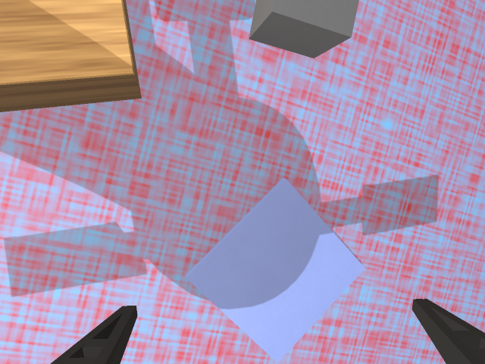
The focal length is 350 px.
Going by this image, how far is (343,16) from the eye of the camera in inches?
4.81

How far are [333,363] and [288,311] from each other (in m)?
0.041

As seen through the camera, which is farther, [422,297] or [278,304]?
[422,297]

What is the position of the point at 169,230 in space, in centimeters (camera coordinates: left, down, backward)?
(3.1, 2.0, -14.5)

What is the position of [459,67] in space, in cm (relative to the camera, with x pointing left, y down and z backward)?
(-10.7, -5.7, -17.2)

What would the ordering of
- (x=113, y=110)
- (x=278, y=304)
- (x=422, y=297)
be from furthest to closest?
1. (x=422, y=297)
2. (x=278, y=304)
3. (x=113, y=110)

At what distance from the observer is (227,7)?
0.142 metres

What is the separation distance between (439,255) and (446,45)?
105mm

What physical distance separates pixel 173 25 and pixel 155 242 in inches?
3.46

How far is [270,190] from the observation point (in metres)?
0.153

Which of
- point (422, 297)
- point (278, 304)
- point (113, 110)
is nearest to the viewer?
point (113, 110)

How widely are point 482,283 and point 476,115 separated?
9.1 cm

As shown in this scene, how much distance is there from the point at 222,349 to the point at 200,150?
0.291 feet

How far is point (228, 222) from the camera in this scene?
15.1 centimetres

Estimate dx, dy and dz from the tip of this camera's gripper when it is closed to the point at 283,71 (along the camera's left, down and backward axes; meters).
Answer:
(-0.006, -0.092, -0.028)

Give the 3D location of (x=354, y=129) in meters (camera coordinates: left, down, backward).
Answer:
(-0.052, -0.024, -0.161)

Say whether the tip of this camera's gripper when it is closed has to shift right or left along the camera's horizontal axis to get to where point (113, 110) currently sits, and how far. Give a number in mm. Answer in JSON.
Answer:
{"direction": "left", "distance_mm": 62}

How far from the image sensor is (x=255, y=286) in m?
0.152

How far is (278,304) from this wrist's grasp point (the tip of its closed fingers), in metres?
0.036

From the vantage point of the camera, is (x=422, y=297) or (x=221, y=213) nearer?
(x=221, y=213)

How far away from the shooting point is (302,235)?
15.6cm

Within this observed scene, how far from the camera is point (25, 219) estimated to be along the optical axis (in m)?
0.131

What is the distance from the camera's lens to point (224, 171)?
148 mm

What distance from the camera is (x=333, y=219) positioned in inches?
6.41

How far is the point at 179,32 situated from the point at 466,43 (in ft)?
0.459
